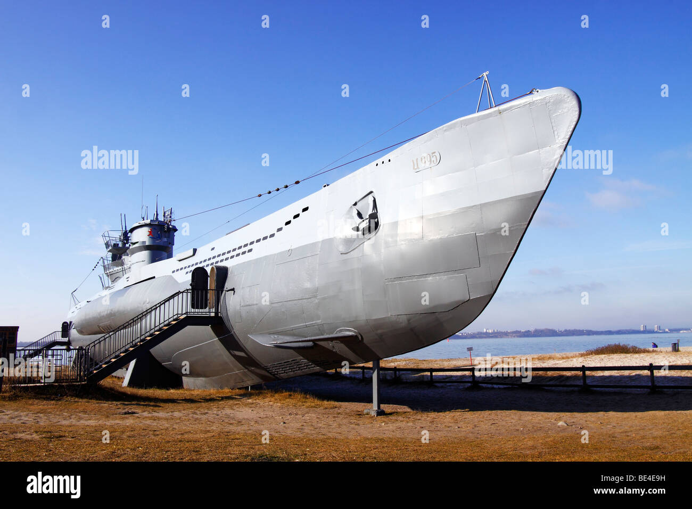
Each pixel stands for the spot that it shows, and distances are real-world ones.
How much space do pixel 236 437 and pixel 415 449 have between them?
3905 millimetres

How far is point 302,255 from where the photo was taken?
14.1 meters

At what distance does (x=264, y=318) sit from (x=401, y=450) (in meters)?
7.37

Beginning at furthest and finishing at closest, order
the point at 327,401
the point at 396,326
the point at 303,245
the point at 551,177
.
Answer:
the point at 327,401 > the point at 303,245 > the point at 396,326 > the point at 551,177

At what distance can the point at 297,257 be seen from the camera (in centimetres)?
1428

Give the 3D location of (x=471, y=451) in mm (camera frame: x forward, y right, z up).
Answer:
(8836, 2404, -3755)

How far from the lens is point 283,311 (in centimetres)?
1439

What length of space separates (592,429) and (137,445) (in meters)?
10.1

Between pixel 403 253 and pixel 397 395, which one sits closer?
pixel 403 253

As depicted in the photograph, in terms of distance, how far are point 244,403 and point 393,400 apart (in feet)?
18.2

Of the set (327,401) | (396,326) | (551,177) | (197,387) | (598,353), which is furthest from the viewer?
(598,353)

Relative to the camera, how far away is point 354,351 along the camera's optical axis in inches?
515

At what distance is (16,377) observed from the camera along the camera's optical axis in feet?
54.9

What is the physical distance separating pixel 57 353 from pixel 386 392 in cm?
1585

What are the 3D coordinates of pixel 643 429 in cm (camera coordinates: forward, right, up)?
(1077, 692, -408)

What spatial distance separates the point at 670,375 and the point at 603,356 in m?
7.84

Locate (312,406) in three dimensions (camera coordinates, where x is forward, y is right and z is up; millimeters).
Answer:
(16234, -1167, -5331)

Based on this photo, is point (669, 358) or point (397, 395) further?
point (669, 358)

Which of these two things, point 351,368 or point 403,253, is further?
point 351,368

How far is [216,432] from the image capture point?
11.0m

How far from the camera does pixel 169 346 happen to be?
20.6m

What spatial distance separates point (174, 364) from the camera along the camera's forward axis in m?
21.1

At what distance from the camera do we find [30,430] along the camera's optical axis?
34.0 feet
